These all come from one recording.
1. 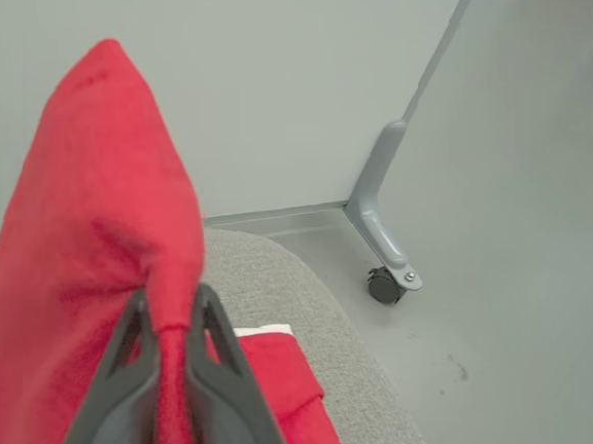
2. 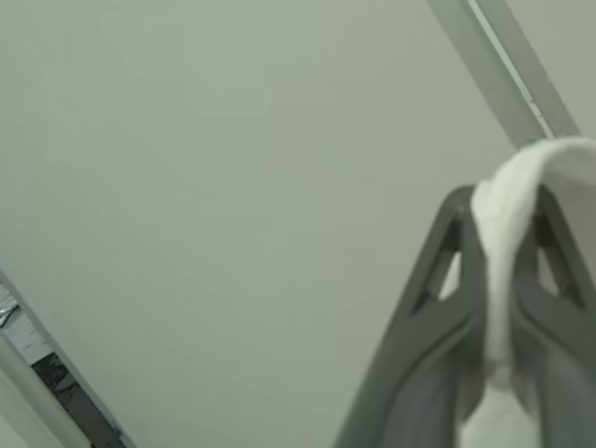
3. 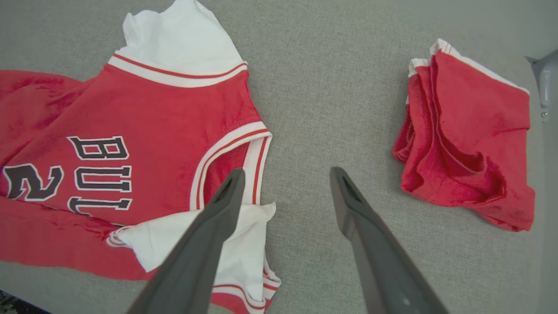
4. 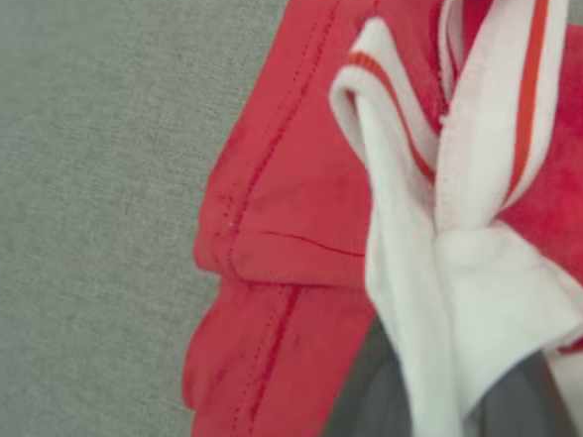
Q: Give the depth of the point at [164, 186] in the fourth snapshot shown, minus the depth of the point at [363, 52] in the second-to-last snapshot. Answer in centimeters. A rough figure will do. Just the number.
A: -6
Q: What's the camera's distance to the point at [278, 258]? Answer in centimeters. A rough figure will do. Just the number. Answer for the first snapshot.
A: 41
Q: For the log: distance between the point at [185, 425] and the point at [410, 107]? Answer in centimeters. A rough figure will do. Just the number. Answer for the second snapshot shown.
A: 75
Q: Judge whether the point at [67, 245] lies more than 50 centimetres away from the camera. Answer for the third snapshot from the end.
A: Yes.
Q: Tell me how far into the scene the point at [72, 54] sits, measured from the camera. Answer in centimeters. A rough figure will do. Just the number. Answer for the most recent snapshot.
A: 25
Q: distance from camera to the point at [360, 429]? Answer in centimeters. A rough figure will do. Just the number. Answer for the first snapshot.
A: 31
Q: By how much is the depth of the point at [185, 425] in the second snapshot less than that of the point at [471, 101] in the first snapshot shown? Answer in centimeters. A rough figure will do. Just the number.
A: 38
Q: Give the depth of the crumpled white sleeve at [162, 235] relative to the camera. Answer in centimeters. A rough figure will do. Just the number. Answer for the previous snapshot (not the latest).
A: 18
